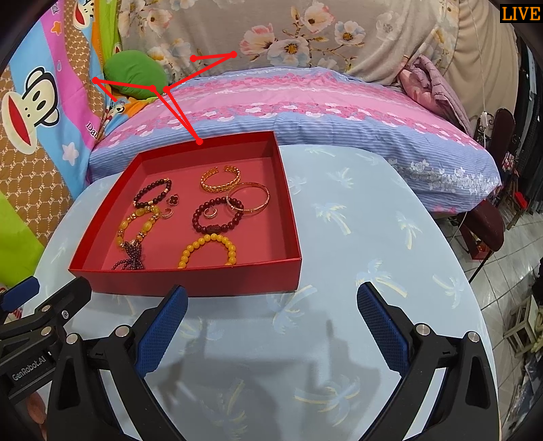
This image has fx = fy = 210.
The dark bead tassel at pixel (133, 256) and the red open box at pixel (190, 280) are 10.3 cm apart.
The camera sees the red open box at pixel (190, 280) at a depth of 15.2 cm.
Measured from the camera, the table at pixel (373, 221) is 23.3 cm away.
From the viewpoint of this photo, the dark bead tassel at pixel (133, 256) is 19.8 cm away.
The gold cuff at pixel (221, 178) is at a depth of 30.1 cm.
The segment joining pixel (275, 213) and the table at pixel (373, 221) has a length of 12.0 cm.
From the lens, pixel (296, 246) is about 15.4 cm away.
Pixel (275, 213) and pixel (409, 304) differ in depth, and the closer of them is pixel (409, 304).
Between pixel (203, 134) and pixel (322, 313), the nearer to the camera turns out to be pixel (322, 313).
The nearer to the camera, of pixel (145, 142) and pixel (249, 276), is pixel (249, 276).
